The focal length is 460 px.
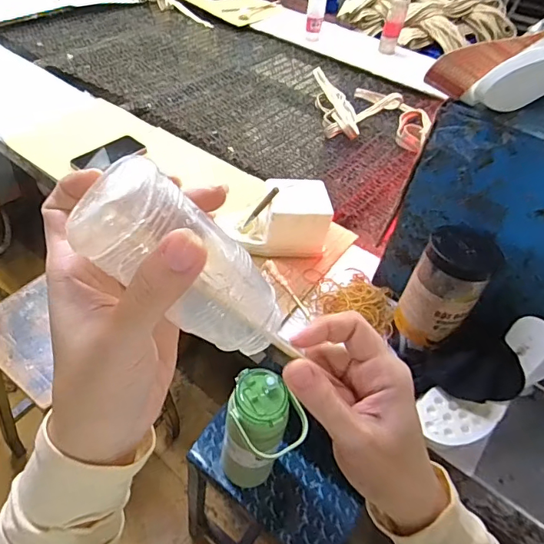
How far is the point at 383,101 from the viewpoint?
1337 millimetres

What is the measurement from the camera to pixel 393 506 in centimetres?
27.1

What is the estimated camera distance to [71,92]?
1.18 m

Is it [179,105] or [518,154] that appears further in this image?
[179,105]

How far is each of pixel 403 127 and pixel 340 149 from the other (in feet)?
0.55

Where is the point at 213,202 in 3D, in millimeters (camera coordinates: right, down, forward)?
(-28, -33, 216)

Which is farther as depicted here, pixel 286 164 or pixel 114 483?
pixel 286 164

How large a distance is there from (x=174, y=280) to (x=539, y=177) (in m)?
0.55

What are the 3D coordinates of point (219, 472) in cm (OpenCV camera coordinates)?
(-10.0, 36.8, 86.8)

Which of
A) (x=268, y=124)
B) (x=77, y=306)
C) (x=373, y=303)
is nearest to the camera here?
(x=77, y=306)

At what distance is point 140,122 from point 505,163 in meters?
0.84

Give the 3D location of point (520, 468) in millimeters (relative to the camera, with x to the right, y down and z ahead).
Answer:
(327, 259, 664)

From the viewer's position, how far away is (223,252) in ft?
0.69

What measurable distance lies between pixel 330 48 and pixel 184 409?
4.269 ft

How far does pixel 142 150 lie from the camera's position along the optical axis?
100.8 cm

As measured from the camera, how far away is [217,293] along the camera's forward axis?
216 mm

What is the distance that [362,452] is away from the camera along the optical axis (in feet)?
0.85

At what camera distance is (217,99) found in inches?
51.42

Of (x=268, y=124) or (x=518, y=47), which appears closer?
(x=518, y=47)

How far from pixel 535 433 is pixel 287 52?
4.442ft

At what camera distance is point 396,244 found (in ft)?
2.52

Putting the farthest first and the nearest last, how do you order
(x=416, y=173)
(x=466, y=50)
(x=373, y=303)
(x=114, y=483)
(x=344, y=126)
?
(x=344, y=126) → (x=373, y=303) → (x=416, y=173) → (x=466, y=50) → (x=114, y=483)

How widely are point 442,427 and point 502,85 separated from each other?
0.43 meters
